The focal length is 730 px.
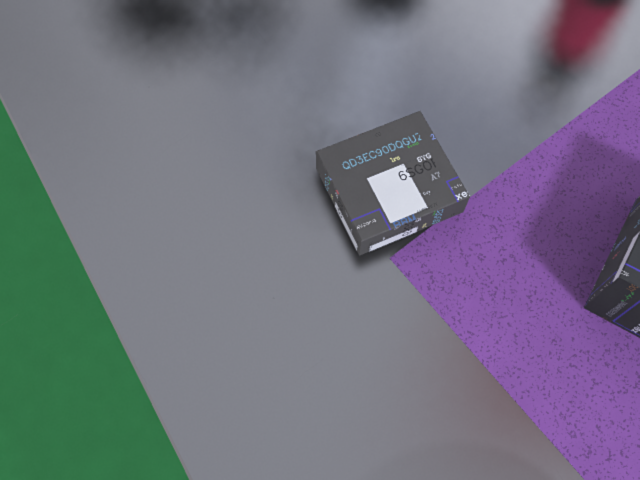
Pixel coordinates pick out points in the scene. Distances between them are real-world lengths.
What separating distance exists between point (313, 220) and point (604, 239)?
206mm

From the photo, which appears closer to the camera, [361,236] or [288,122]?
[361,236]

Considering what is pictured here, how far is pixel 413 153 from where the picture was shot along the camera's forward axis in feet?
1.685

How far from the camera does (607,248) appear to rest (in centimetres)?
51.6

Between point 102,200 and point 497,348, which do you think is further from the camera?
point 102,200

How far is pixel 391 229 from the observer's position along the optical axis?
1.616 feet

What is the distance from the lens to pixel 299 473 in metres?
0.458

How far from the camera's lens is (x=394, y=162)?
51.1cm

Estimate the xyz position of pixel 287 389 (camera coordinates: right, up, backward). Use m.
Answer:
(-0.021, -0.097, -0.478)

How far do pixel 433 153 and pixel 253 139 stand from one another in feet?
0.442

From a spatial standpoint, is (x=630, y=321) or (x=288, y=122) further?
(x=288, y=122)

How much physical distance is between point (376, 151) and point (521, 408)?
0.197 m

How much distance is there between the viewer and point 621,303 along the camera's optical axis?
18.29 inches

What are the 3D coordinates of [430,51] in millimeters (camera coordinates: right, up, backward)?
(87, 149, -580)

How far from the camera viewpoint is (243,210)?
52.7 centimetres

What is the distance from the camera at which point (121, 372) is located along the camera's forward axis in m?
1.198

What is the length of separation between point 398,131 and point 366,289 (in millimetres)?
115
